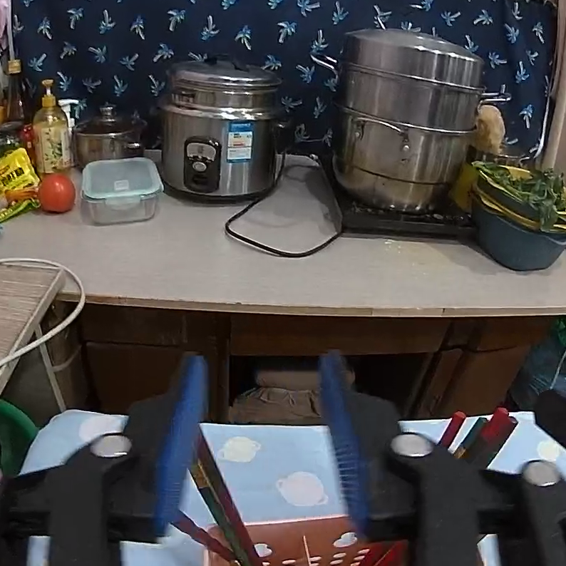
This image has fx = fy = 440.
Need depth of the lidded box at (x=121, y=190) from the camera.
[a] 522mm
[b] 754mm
b
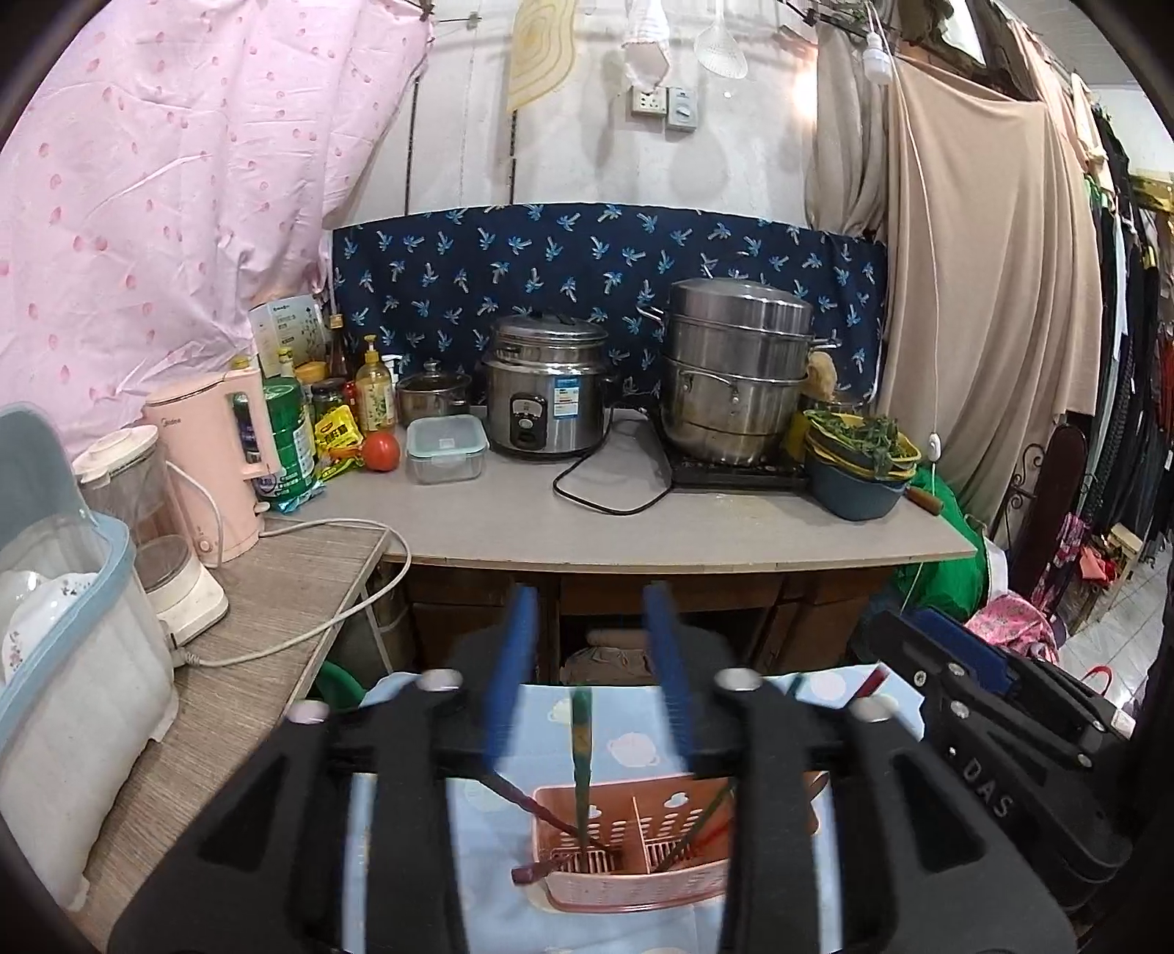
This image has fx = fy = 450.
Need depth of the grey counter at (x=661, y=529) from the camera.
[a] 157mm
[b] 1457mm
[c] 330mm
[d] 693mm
d
